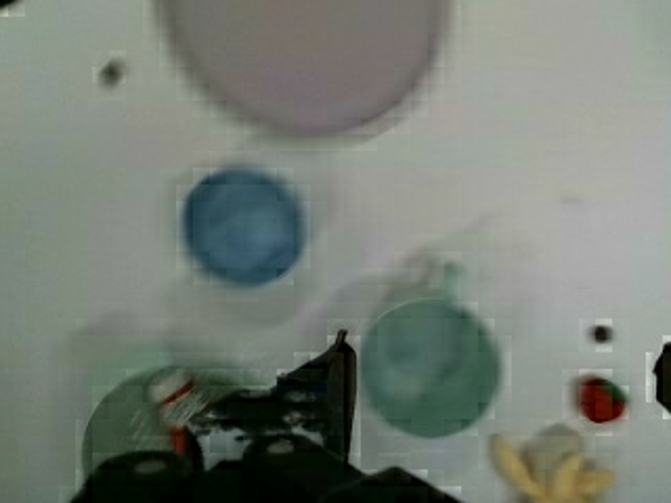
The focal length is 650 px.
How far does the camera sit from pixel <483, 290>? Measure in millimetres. The depth is 572 millimetres.
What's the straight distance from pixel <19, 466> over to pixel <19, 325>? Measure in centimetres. Roughly 12.4 centimetres in a straight line.
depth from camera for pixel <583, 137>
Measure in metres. It's 0.569 metres away.
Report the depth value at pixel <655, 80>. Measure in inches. Its depth is about 22.3 inches.
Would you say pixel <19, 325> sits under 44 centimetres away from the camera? No
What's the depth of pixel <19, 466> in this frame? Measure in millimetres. The camera is 593 millimetres from pixel <19, 466>.
